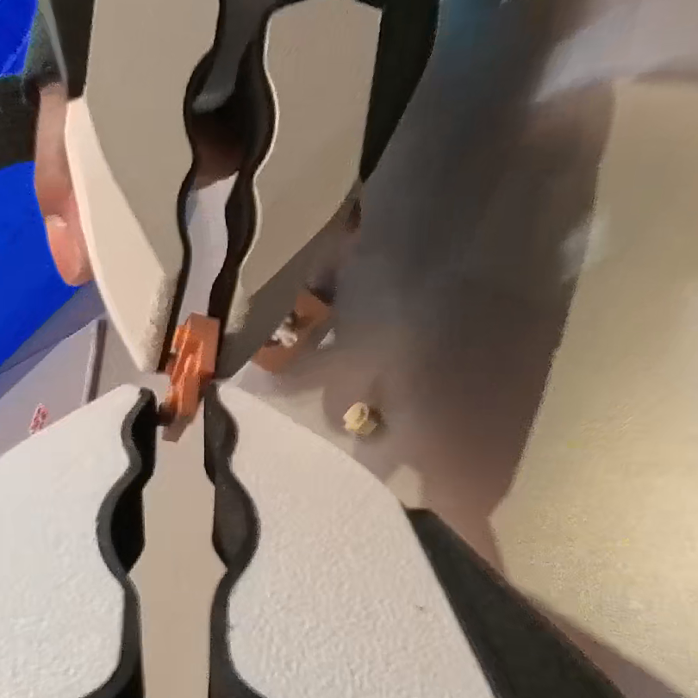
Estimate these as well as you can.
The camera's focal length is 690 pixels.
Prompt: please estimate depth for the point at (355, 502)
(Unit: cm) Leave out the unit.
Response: 9.6

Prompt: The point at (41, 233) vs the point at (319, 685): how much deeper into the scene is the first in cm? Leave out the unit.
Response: 27.5

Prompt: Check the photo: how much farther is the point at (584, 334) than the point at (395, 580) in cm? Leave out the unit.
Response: 12.1

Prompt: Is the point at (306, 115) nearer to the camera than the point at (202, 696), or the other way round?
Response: point at (306, 115)

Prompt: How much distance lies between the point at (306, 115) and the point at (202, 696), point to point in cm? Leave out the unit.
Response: 17.9

